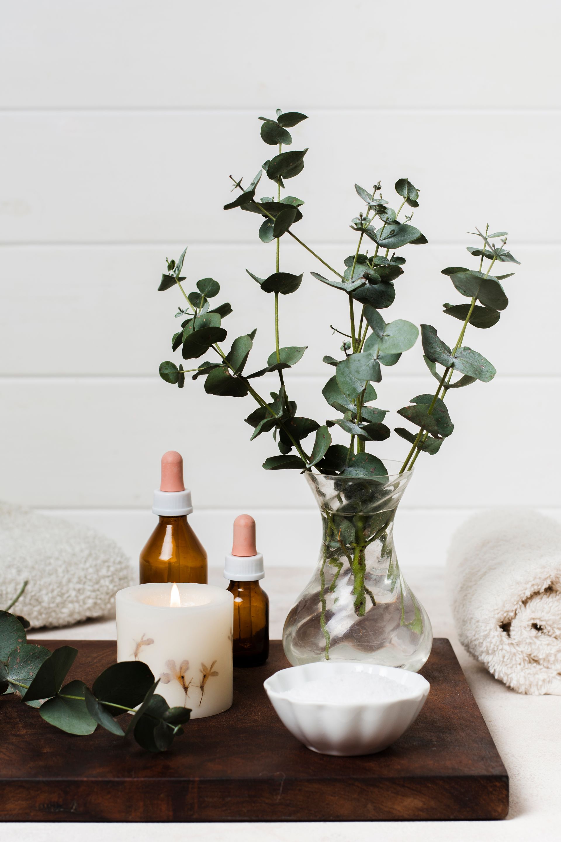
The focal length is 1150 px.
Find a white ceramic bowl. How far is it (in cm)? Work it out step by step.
Pixel: (347, 715)
Endpoints: (273, 706), (418, 712)
Span in pixels = sqrt((418 - 273)**2 + (712 - 706)**2) = 145 px
Actual span ~ 8.4 cm
Distance = focal length * actual span / span in pixels = 1150 * 8.4 / 145 = 66.6 cm
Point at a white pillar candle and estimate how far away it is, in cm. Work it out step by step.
Pixel: (181, 642)
Endpoints: (139, 584), (228, 707)
Span in pixels = sqrt((228 - 139)**2 + (707 - 584)**2) = 152 px
Actual span ~ 9.8 cm
Distance = focal length * actual span / span in pixels = 1150 * 9.8 / 152 = 74.1 cm
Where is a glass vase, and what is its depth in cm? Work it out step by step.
Pixel: (358, 581)
Endpoints: (358, 478), (358, 660)
Span in pixels = 660 - 478 = 182 px
Actual span ~ 12.3 cm
Distance = focal length * actual span / span in pixels = 1150 * 12.3 / 182 = 77.7 cm
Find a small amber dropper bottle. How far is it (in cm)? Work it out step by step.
Pixel: (247, 595)
Endpoints: (242, 514), (252, 666)
Span in pixels = sqrt((252 - 242)**2 + (666 - 514)**2) = 152 px
Actual span ~ 11.2 cm
Distance = focal length * actual span / span in pixels = 1150 * 11.2 / 152 = 84.7 cm
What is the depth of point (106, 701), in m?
0.685
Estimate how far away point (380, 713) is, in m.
0.657
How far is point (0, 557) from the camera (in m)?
0.985
